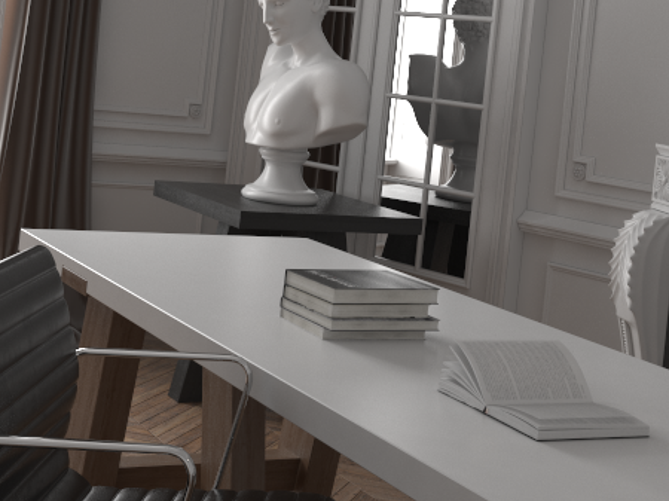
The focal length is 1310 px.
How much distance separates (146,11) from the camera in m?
5.70

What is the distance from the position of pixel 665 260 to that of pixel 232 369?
197 cm

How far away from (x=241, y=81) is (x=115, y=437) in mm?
2827

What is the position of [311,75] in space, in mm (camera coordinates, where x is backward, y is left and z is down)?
(-4712, 81, -627)

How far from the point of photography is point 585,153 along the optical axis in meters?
4.76

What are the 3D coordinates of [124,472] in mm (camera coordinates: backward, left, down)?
(-3419, 533, 552)

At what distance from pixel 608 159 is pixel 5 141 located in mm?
2387

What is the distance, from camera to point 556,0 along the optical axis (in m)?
4.80

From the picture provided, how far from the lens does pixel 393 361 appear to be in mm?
2539

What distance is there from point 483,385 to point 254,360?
42 cm

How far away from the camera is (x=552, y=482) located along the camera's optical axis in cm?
193

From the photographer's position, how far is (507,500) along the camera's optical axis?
72.0 inches

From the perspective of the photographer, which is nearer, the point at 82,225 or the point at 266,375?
the point at 266,375

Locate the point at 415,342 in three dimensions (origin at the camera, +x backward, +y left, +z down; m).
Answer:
(-2.73, -0.16, 0.18)

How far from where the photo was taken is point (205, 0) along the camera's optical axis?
5835 millimetres

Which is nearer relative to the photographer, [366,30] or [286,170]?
[286,170]

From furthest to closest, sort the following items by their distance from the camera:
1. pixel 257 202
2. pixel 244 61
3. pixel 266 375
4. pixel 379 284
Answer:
pixel 244 61, pixel 257 202, pixel 379 284, pixel 266 375

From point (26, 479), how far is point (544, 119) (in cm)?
310

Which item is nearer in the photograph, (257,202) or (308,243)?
(308,243)

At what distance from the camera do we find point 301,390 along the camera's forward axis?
225 cm

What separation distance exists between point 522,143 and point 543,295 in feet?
1.81

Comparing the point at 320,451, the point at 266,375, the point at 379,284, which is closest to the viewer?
the point at 266,375

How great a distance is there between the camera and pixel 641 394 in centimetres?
253
